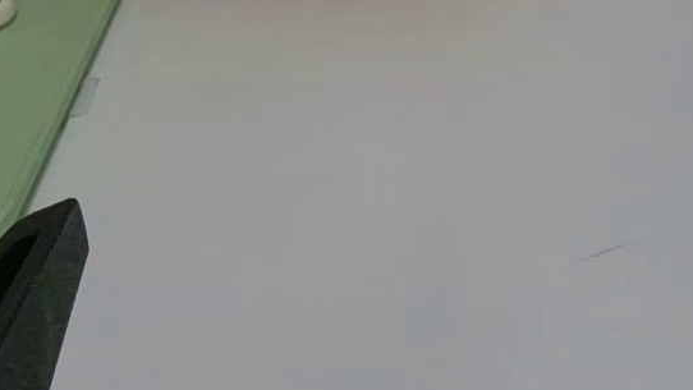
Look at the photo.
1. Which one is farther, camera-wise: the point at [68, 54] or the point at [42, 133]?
Probably the point at [68, 54].
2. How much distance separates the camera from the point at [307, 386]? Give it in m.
The point at [307, 386] sits about 0.225 m away.
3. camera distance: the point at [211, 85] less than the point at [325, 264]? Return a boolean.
false
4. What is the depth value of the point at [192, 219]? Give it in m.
The point at [192, 219] sits about 0.284 m away.
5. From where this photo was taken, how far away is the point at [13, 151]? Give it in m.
Estimated at 0.317 m.
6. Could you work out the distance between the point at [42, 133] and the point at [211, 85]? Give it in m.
Estimated: 0.073 m.
